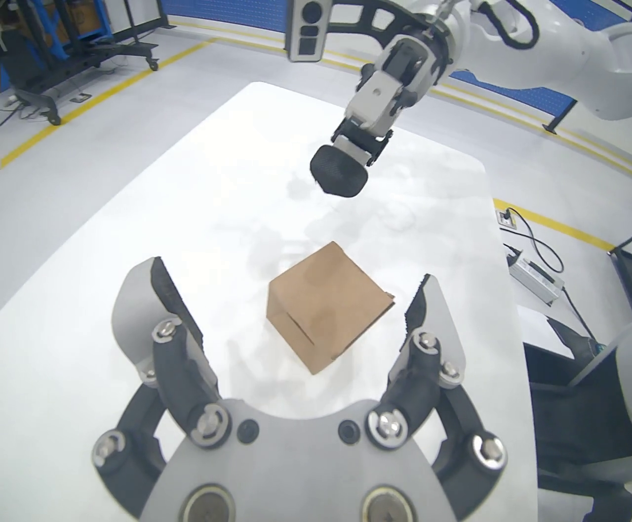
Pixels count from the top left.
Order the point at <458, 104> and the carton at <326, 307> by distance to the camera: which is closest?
The carton at <326, 307>.
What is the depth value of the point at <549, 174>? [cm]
About 171.4 cm.
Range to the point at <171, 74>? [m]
About 1.840 m.
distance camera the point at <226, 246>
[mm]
About 305 mm.
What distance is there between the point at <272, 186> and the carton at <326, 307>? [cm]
About 25.7 cm.
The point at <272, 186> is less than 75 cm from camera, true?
Yes.
